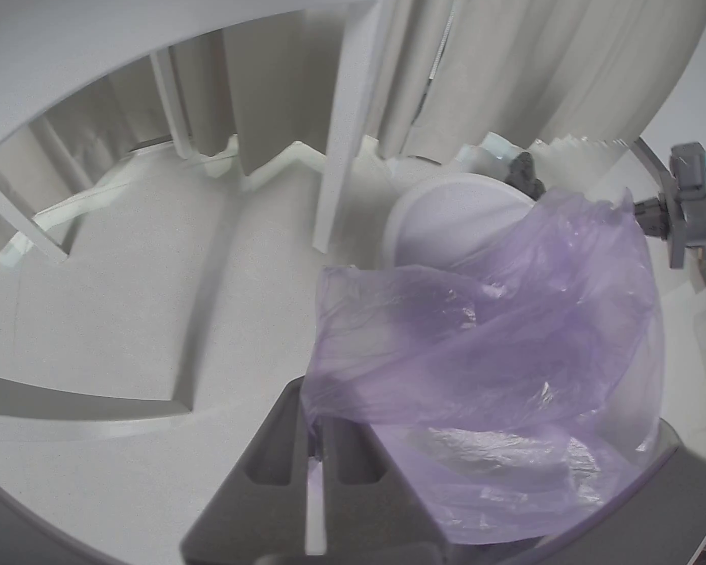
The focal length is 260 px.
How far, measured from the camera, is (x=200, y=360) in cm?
32.6

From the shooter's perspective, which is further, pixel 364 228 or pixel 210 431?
pixel 364 228

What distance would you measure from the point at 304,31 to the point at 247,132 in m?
0.195

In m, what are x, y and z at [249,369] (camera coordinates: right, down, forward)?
(-0.138, 0.123, 0.339)

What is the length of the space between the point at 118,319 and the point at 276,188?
365mm

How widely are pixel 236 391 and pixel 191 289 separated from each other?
0.168 metres

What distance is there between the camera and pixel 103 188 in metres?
0.377

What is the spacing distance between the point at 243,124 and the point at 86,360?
44.9cm

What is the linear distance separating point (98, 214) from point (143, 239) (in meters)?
0.143

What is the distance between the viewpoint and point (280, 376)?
0.347 metres

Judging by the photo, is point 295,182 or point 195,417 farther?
point 295,182

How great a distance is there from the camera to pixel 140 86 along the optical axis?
302 millimetres

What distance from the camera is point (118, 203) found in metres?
0.377

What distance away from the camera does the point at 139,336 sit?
31.0 centimetres

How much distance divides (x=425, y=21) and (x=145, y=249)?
0.596 m

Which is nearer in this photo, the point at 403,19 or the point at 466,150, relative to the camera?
the point at 403,19

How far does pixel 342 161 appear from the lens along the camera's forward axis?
260mm

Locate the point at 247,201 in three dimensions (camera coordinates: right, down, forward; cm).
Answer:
(-19.5, -15.0, 44.7)

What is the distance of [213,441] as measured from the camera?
290 millimetres

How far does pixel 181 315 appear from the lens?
34.1cm

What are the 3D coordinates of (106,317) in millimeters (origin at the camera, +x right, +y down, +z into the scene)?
(-378, 69, 303)
